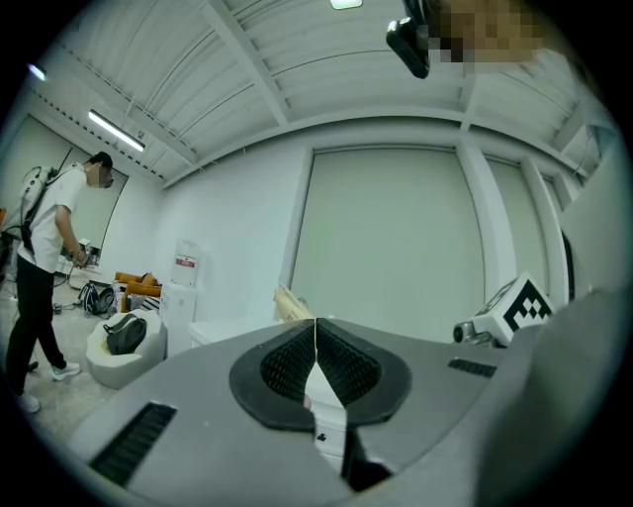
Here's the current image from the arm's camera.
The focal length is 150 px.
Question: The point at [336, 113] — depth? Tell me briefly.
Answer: The scene depth at the point at [336, 113] is 110 cm.

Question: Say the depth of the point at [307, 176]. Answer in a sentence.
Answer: The camera sees the point at [307, 176] at a depth of 137 cm.

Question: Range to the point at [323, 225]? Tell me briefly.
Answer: The depth of the point at [323, 225] is 122 cm.

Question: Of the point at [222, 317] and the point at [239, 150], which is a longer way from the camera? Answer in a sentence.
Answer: Between the point at [222, 317] and the point at [239, 150], the one lying at greater depth is the point at [239, 150].

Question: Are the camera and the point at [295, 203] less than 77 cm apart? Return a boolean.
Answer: false

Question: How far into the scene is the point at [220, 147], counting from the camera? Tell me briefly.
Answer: The point at [220, 147] sits 177 cm from the camera.

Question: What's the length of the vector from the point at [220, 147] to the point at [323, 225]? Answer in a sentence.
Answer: The Euclidean distance from the point at [220, 147] to the point at [323, 225] measures 213 cm.

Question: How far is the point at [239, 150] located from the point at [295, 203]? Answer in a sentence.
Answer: The distance of the point at [239, 150] from the point at [295, 203] is about 158 cm.

